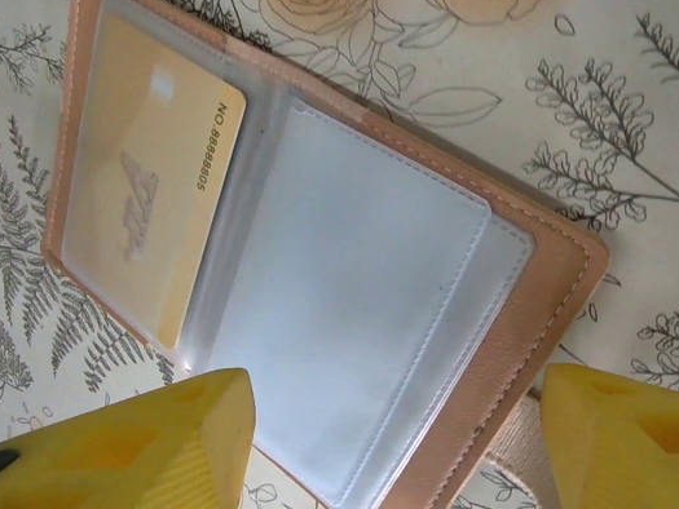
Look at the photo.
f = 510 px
Left or right of the gripper: the tan-yellow rectangular credit card seen at <162, 118>?
=> left
How far forward must the end effector still travel before its fingertips come level with the tan-yellow rectangular credit card seen at <162, 118>?
=> 7 cm
Determine the axial distance between the fingertips and the card holder seen at <392, 295>.
=> 3 cm
As the gripper's camera sees it, which way, up or down, to aim at the tan-yellow rectangular credit card seen at <162, 118>?
=> up
